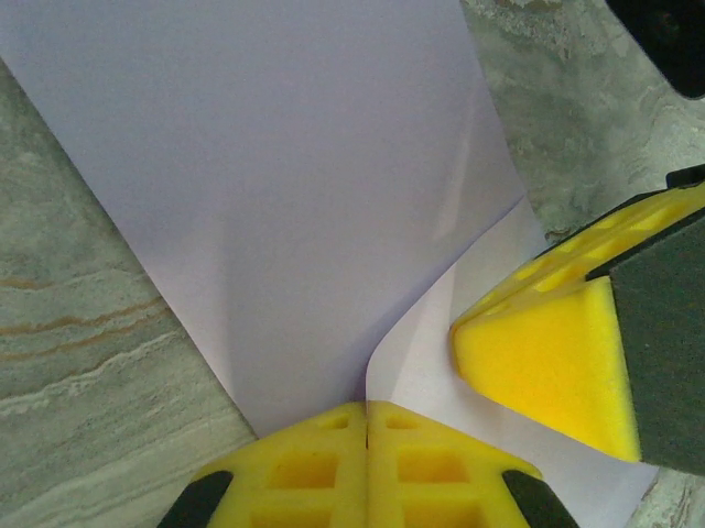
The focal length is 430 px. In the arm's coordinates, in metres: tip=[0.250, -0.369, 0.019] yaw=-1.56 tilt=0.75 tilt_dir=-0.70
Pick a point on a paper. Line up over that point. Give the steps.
Paper: pixel (600, 488)
Going straight down, the gripper lands at: (357, 424)
Gap right in the picture ≈ 0.094 m
Gap up in the picture ≈ -0.034 m
Picture right, in the arm's axes = (cos(yaw), sin(yaw)) = (cos(-1.56), sin(-1.56)) = (0.011, -1.000)
Picture up, in the arm's axes = (-sin(yaw), cos(yaw)) = (1.000, 0.011)
Move = gap right × picture right + gap up × picture up = 0.094 × (0.011, -1.000) + (-0.034) × (1.000, 0.011) = (-0.033, -0.094) m
New position = tip + move = (0.250, -0.369) + (-0.033, -0.094) = (0.217, -0.463) m
Length of the move = √((-0.033)² + (-0.094)²) = 0.100 m
Lined up before moving (within 0.02 m)? 0.100 ≥ 0.02, so no
